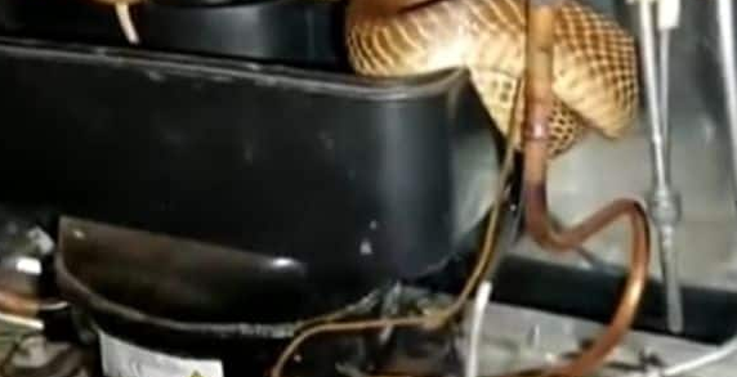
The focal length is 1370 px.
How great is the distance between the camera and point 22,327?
0.95 m

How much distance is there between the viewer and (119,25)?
2.58 ft

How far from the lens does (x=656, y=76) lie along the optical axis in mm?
644

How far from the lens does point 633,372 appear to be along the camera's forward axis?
77cm

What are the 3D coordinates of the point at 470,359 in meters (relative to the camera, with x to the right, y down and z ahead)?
(0.05, 0.09, 0.72)

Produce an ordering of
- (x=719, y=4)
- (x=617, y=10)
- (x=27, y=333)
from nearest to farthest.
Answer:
(x=719, y=4)
(x=617, y=10)
(x=27, y=333)

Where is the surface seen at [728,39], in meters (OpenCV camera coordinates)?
(0.15, -0.06, 0.59)

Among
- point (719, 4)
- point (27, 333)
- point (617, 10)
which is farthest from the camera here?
point (27, 333)

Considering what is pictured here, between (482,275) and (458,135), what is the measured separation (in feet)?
0.44

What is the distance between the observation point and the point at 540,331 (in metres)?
0.88

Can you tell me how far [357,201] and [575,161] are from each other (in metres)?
0.28

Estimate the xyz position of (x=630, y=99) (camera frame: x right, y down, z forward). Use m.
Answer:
(0.13, -0.05, 0.70)

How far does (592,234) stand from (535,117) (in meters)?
0.15

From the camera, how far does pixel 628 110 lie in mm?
704

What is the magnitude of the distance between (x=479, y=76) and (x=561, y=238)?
4.9 inches

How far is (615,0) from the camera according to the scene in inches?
30.5

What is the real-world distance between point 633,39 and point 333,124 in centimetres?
18

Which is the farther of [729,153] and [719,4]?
[729,153]

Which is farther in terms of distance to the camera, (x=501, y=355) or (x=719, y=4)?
(x=501, y=355)

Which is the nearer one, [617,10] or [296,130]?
[296,130]

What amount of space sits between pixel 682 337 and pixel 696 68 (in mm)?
170

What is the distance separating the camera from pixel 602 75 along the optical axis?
68cm

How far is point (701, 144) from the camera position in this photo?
846 mm
